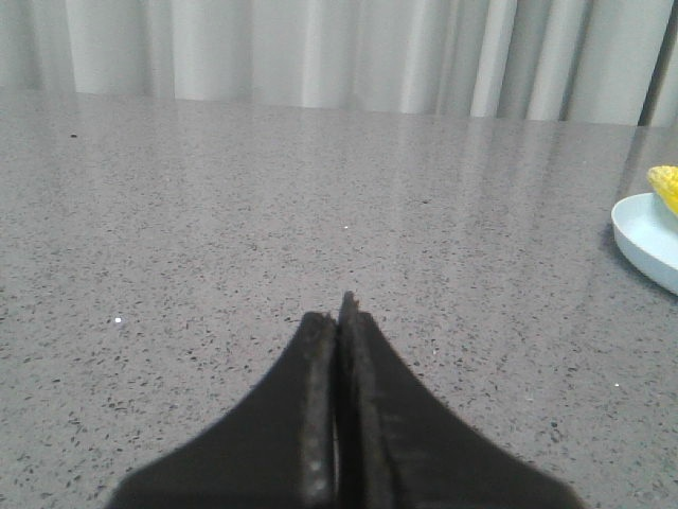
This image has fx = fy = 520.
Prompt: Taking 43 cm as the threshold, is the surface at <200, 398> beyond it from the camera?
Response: No.

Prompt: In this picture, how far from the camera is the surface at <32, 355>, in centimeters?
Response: 23 cm.

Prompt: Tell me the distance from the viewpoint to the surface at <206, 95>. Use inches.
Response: 28 in.

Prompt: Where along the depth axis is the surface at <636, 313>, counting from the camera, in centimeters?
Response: 29 cm.

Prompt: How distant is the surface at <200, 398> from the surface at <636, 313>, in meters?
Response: 0.23 m.

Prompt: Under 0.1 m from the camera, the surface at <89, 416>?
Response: No.

